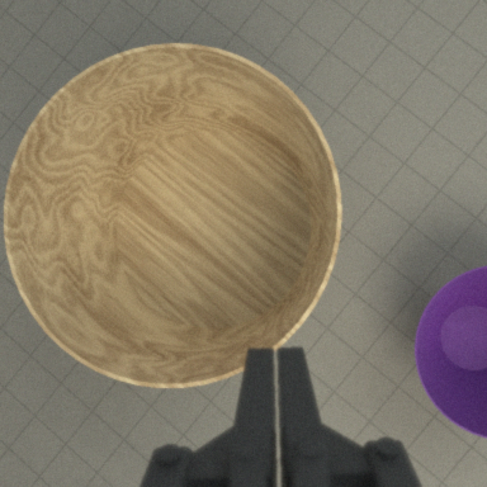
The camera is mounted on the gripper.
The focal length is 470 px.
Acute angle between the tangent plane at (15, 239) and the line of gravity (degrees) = 4 deg
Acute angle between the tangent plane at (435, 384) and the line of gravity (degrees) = 26 deg
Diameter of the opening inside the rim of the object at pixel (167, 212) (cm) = 22 centimetres
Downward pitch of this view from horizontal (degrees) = 81 deg
